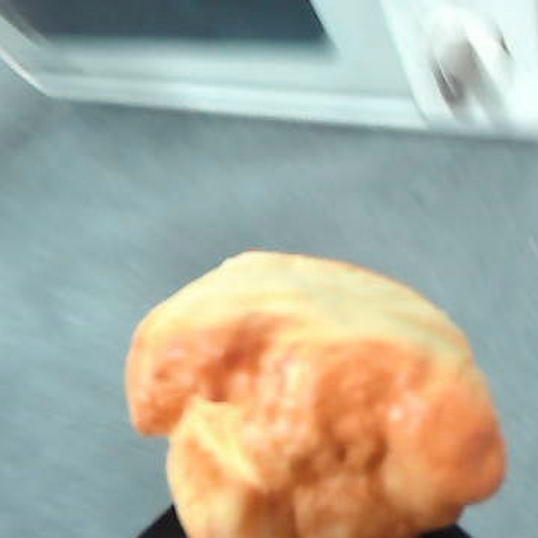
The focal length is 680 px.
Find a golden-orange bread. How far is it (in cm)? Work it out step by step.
Position in the image: (319, 398)
Edges: (144, 320), (429, 530)
Size in the image = √((429 − 144)² + (530 − 320)²) = 354 px
True size ≈ 4.3 cm
Distance = focal length × true size / size in the image = 680 × 4.3 / 354 = 8.3 cm
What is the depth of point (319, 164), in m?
0.395
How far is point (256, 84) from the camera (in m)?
0.384
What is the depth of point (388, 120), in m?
0.360
